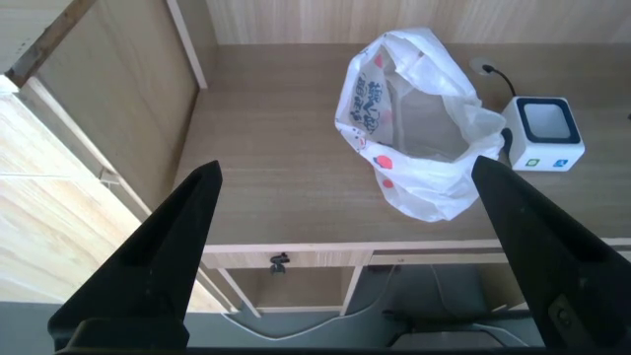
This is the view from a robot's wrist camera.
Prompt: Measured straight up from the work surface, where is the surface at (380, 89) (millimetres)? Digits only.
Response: 47

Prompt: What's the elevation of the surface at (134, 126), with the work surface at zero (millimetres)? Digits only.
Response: 107

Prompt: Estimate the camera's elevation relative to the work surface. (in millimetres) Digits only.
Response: 443

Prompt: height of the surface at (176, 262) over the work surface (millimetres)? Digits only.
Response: 353

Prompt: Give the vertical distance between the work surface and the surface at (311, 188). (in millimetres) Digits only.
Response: 0

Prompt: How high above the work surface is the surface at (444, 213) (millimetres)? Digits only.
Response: 36

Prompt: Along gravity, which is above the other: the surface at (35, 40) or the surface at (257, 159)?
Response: surface at (35, 40)

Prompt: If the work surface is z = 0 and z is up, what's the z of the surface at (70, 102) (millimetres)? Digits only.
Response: 205

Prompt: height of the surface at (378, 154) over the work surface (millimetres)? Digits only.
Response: 74

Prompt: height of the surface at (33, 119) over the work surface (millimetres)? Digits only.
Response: 213

